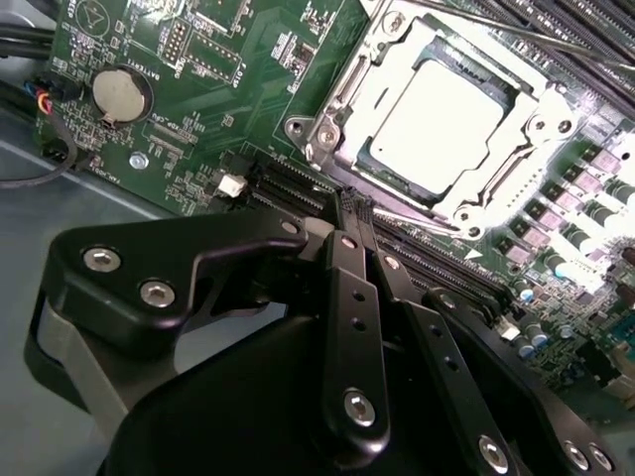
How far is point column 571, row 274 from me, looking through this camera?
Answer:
About 19cm.
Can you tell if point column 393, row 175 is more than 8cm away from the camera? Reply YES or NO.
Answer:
YES.
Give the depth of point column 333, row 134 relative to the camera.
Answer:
It's about 16cm away.
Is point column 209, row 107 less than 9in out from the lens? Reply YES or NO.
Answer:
YES.
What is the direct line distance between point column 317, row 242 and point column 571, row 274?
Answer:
Roughly 14cm in a straight line.
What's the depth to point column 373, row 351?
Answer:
8cm or so.
